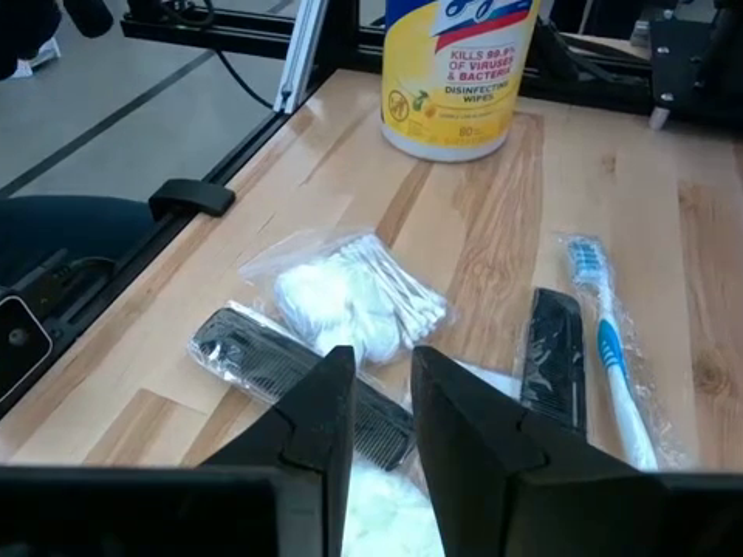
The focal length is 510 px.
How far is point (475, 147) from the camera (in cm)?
39.3
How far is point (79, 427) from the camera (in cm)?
24.7
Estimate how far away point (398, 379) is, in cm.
26.0
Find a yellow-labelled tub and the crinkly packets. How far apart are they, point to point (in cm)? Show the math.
Yellow-labelled tub: at (455, 78), depth ≈ 35.5 cm
Crinkly packets: at (352, 302), depth ≈ 27.1 cm
Offset across the image ≈ 17.3 cm
Depth offset = 35.5 - 27.1 = 8.4 cm
Total distance = √(offset across the image² + depth offset²) = √(17.3² + 8.4²) = 19.2 cm
